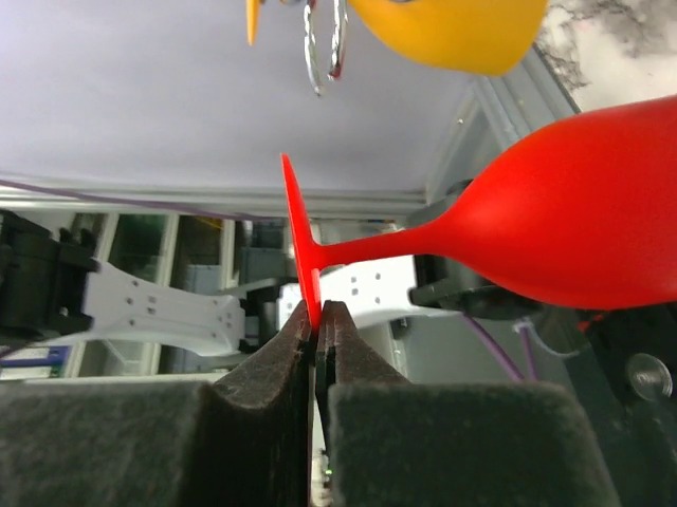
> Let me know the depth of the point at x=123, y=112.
49.1 cm
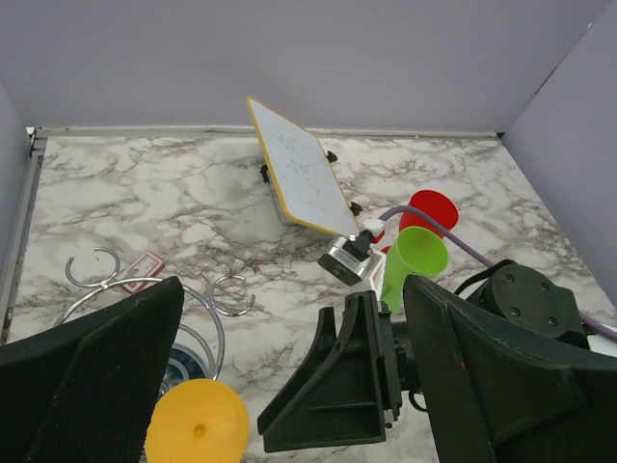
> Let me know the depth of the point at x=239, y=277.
64.5 cm
